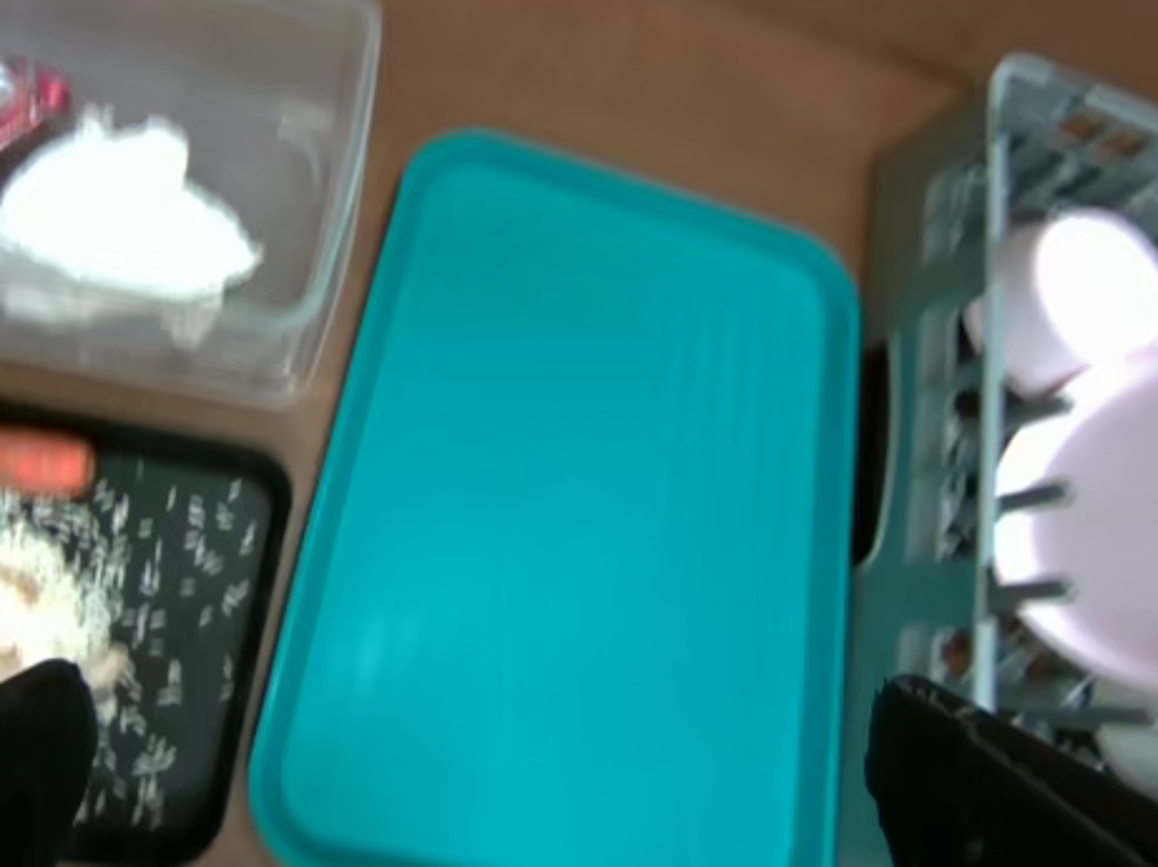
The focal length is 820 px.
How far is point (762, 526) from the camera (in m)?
0.481
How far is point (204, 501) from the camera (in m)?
0.412
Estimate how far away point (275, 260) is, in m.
0.454
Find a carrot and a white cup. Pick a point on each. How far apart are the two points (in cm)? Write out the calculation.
Carrot: at (38, 463), depth ≈ 37.5 cm
White cup: at (1081, 277), depth ≈ 46.9 cm
Difference across the image ≈ 56.1 cm
Depth difference = 46.9 - 37.5 = 9.4 cm
Straight-line distance = √(difference across the image² + depth difference²) = √(56.1² + 9.4²) = 56.9 cm
